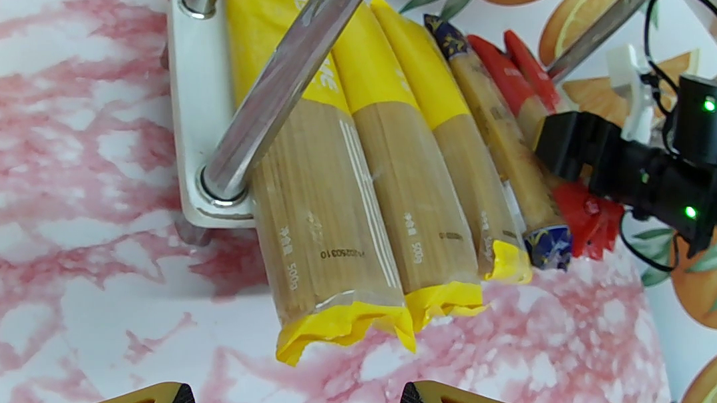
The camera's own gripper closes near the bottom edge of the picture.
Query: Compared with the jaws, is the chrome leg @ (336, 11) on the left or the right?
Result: Hmm, right.
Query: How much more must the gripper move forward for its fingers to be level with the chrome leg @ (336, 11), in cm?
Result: Still 8.8 centimeters.
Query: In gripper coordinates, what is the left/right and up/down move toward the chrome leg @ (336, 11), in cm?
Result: It's 2.2 centimeters to the right and 6.8 centimeters up.
